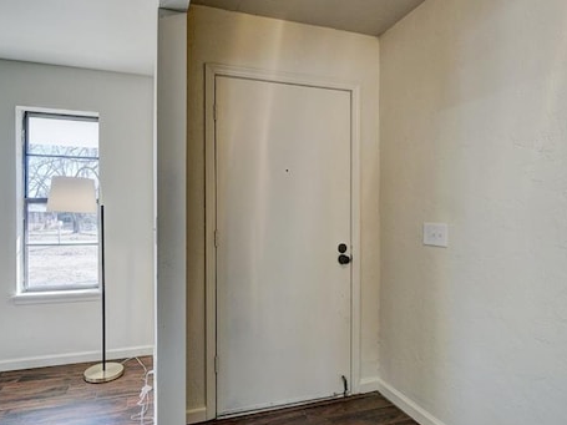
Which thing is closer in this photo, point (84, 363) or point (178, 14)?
point (178, 14)

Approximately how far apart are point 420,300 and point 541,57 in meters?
1.34

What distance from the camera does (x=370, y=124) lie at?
7.93ft

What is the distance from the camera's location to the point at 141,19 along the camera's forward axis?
211cm

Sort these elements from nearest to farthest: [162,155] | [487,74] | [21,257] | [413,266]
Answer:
[162,155] → [487,74] → [413,266] → [21,257]

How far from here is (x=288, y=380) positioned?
2147mm

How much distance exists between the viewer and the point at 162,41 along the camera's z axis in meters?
1.38

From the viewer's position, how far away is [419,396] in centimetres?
204

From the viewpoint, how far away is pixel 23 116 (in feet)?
8.75

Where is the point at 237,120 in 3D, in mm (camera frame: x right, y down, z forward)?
(-300, -577, 2065)

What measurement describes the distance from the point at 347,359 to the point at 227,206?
1363 mm

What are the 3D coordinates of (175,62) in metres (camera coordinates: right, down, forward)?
(-0.47, -0.64, 1.39)

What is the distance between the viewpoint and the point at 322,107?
2.28 m

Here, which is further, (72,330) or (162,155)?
(72,330)

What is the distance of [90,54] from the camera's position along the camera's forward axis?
2497 millimetres

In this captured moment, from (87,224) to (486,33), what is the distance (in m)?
3.14

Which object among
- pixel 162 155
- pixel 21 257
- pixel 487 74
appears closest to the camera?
pixel 162 155

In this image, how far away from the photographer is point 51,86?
2642mm

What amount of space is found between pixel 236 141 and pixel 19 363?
8.41 ft

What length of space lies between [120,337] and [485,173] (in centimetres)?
296

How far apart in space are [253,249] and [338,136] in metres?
0.98

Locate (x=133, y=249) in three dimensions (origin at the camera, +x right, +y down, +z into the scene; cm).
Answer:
(-136, 34, 282)

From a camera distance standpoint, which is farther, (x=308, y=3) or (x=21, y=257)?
(x=21, y=257)
